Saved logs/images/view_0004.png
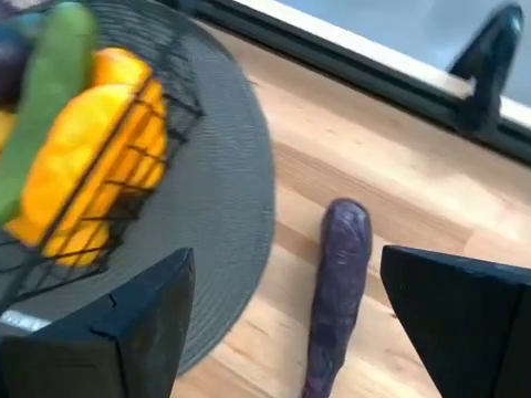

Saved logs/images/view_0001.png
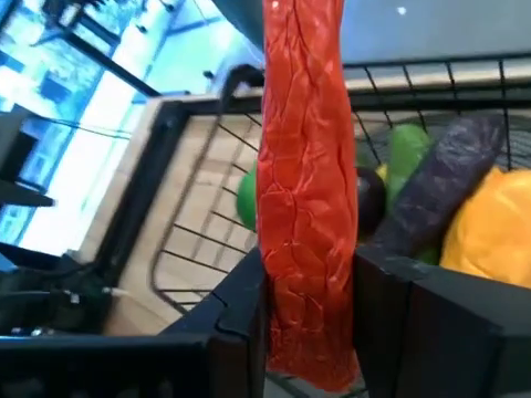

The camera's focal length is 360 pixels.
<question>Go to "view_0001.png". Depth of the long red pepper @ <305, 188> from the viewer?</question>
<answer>8.3 cm</answer>
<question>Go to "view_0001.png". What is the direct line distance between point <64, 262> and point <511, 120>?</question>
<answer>70.1 cm</answer>
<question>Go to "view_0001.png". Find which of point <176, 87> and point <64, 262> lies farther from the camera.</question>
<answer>point <176, 87></answer>
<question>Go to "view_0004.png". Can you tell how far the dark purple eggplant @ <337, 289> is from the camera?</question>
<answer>24.3 cm</answer>
